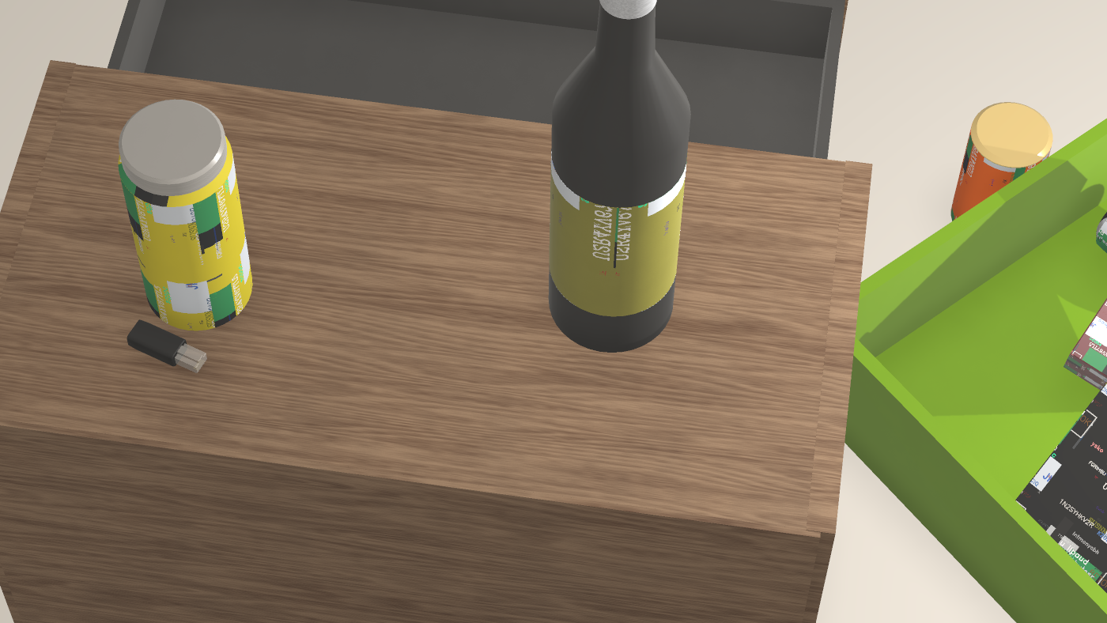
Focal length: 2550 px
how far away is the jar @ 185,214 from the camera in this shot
about 1.43 m

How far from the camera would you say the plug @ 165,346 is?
about 1.51 m

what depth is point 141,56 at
about 1.74 m

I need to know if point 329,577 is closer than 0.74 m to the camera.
no

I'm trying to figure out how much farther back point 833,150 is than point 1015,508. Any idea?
about 0.33 m

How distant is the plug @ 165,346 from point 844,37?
about 0.93 m

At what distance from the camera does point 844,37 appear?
about 2.26 m

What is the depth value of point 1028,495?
about 1.96 m

